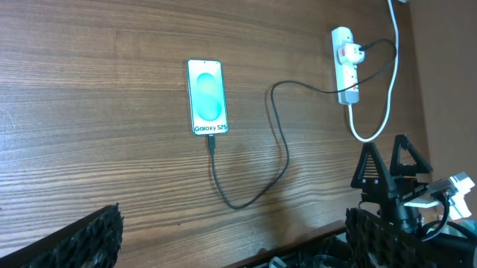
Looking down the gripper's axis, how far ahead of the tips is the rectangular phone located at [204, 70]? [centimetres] Still 40.4 cm.
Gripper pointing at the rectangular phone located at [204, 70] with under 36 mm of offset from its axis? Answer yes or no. no
